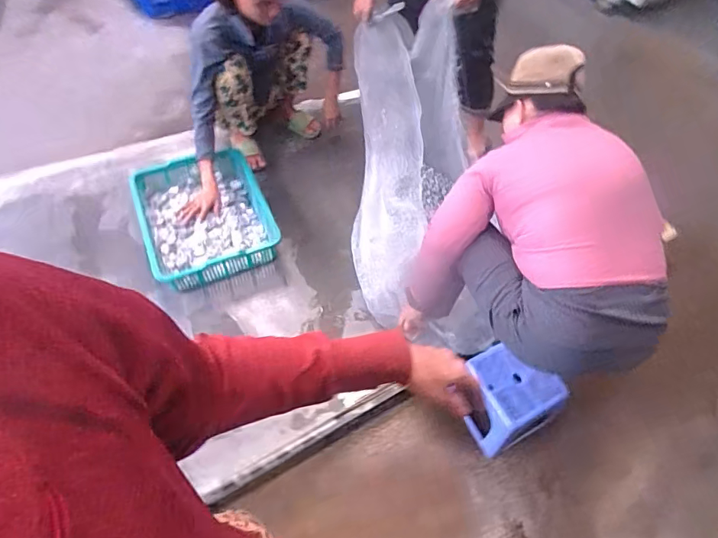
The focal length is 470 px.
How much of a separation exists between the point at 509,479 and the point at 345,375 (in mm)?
1105

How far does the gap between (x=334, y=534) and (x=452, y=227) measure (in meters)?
0.885

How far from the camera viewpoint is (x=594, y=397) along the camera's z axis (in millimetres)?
1459

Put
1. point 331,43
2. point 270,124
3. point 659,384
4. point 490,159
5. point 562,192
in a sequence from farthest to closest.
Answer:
point 270,124 > point 331,43 > point 659,384 > point 490,159 > point 562,192

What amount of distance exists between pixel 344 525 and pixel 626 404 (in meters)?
0.945

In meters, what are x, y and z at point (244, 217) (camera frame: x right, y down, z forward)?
(-0.389, -0.182, 1.620)

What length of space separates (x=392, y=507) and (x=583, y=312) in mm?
785

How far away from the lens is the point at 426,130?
155.8 centimetres

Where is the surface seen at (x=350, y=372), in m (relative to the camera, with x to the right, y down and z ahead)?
(-0.007, 0.098, 0.458)

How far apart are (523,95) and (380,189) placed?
0.642m

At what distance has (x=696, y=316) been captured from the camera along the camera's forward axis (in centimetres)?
163.4

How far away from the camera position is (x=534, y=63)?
106.2 cm

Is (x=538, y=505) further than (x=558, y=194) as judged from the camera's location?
Yes

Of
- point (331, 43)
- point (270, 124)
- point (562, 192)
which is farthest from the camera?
point (270, 124)

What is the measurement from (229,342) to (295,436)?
91.3 centimetres

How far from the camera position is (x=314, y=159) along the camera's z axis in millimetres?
1887

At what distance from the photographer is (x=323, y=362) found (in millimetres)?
443

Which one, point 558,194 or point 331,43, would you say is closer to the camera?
point 558,194

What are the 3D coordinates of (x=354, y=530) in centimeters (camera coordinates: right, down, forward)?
(-0.9, 70.4, 130.4)

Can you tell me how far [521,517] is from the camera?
4.238 ft

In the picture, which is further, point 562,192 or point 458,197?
point 458,197

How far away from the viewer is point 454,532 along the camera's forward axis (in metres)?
1.270

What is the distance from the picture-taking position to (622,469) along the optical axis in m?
1.379
